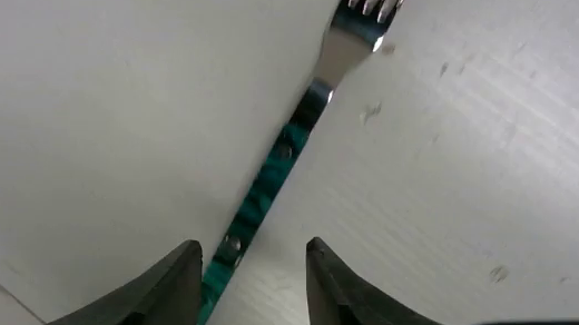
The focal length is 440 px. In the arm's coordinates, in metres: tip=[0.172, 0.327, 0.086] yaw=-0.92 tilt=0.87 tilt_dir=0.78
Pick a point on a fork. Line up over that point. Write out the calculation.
Fork: pixel (288, 144)
Where the gripper would land: (273, 233)
Error right in the image ~ 0.008 m
Error up in the image ~ 0.039 m
Image right, in the arm's axes = (cos(yaw), sin(yaw)) = (cos(-0.92), sin(-0.92)) = (0.606, -0.796)
Image up, in the arm's axes = (-sin(yaw), cos(yaw)) = (0.796, 0.606)
Move = error right * image right + error up * image up = 0.008 * (0.606, -0.796) + 0.039 * (0.796, 0.606) = (0.036, 0.017) m
New position = tip + move = (0.172, 0.327) + (0.036, 0.017) = (0.208, 0.344) m
Distance to move = sqrt(0.036**2 + 0.017**2) = 0.040 m
Lined up before moving (within 0.02 m)? 0.040 >= 0.02, so no
